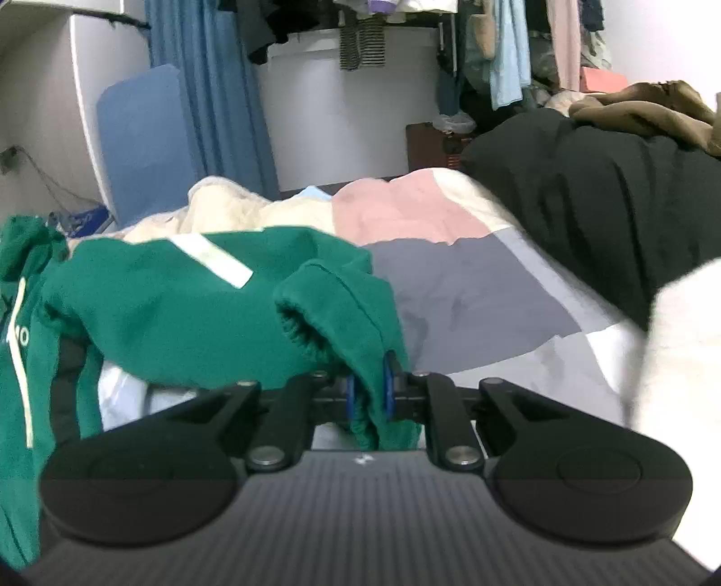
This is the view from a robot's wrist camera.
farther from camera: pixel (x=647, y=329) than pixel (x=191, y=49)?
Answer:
no
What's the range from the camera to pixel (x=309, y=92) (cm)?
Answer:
roughly 168.8 cm
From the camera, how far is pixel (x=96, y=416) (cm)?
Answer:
roughly 17.9 cm
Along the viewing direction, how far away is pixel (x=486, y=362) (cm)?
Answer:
roughly 22.2 cm
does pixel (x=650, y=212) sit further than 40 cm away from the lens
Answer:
no
